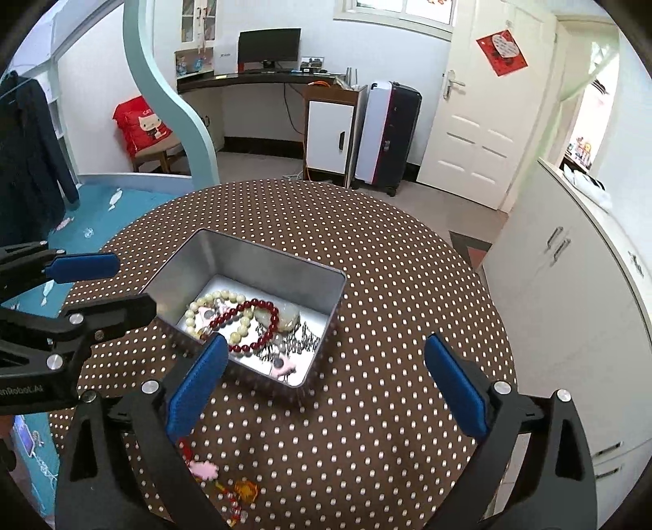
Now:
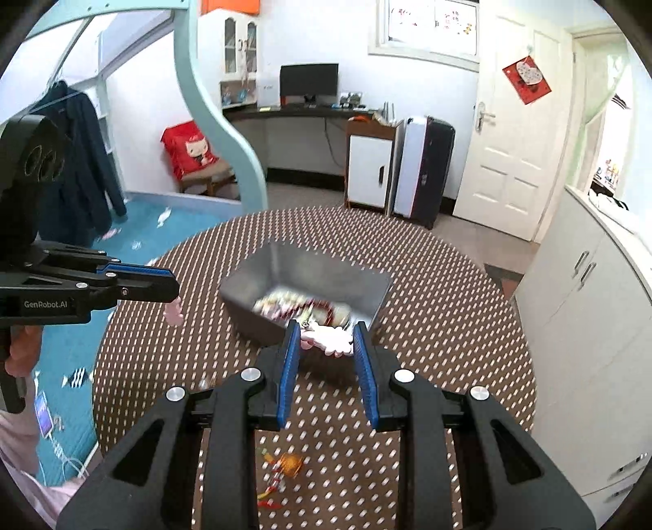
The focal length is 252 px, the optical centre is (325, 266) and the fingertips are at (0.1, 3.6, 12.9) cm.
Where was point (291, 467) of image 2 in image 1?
[248, 495]
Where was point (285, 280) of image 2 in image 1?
[224, 273]
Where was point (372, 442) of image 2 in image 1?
[333, 469]
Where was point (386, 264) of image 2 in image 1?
[344, 242]
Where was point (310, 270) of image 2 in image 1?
[251, 264]
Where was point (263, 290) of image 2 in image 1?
[200, 285]
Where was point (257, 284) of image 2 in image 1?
[193, 278]
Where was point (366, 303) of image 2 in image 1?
[320, 301]
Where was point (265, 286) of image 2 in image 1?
[203, 280]
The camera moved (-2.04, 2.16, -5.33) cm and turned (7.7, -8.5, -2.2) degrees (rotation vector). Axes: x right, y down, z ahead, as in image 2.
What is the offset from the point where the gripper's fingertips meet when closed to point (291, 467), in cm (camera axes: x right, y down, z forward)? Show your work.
In image 1: (248, 495)
Lens distortion: too large to triangulate
Estimated depth ≈ 15.6 cm
Right of the camera ≈ -2.8 cm
Down from the camera ≈ 16.5 cm
Offset = (right, down, depth) - fingertips = (-2.8, 16.5, 15.6) - (0.1, 3.6, 12.9) = (-2.9, 12.9, 2.7) cm
Would the fingertips close on that exact spot? no
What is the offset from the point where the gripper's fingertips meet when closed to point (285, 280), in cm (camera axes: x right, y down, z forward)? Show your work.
In image 1: (224, 273)
Lens distortion: small
With the camera's turn undone = (224, 273) rotated by (-7.7, 8.5, 2.2) degrees = (264, 303)
Parallax in y = 303 - 280 = 23 px
Pixels from centre = 303 - 266 = 37 px
Depth = (focal length · move down - pixels from centre · move ahead) / parallax = (252 · 2.16 - 37 · (-5.33)) / 23 = (544.32 - (-197.21)) / 23 = 741.53 / 23 = 32.2 cm
Right of the camera = (x - centre x) · depth / focal length = (285 - 325) · 32.2 / 252 = -5.1 cm
Down from the camera = (y - centre y) · depth / focal length = (280 - 266) · 32.2 / 252 = 1.8 cm
Offset = (right, down, depth) - fingertips = (-5.1, 1.8, 32.2) - (0.1, 3.6, 12.9) = (-5.2, -1.8, 19.3) cm
Would the fingertips close on that exact spot? no
